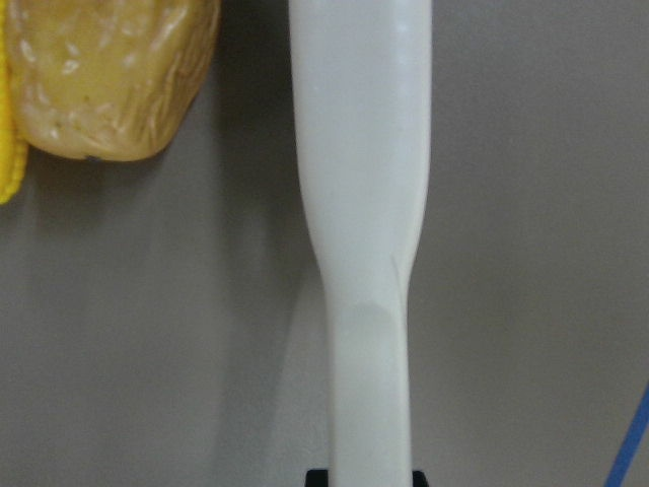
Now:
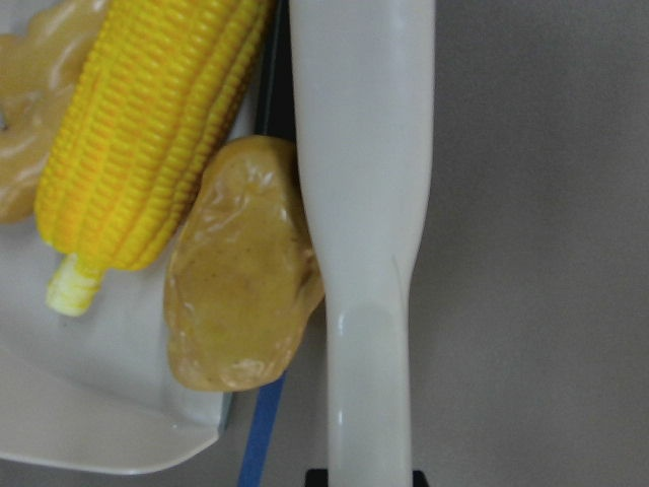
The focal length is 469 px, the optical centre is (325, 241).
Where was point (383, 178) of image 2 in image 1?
moved
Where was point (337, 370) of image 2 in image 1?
moved
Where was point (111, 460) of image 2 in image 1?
out of view
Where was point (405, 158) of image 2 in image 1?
moved
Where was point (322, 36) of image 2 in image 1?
moved
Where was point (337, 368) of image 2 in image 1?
moved
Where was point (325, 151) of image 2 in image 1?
moved
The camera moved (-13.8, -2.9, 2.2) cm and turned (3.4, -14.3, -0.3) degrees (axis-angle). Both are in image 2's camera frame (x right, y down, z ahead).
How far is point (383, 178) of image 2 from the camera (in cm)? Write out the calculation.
Match in image 1: it moved, so can't triangulate
Depth by eye: about 12.1 cm
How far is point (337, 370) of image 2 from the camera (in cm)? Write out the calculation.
Match in image 1: it moved, so can't triangulate
Depth by eye: about 12.3 cm
